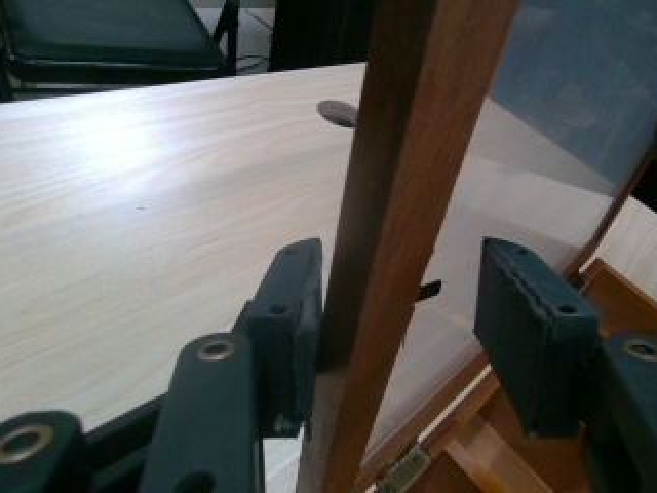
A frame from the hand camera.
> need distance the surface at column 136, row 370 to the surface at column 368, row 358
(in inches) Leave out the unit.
6.8
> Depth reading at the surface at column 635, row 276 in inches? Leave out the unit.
15.1
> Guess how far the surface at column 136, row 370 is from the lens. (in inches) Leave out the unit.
8.5
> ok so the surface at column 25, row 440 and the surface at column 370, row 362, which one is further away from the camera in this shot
surface at column 370, row 362
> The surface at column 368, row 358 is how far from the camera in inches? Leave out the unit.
3.1
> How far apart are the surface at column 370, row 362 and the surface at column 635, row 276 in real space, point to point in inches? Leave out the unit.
16.0
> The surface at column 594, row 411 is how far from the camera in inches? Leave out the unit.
2.7
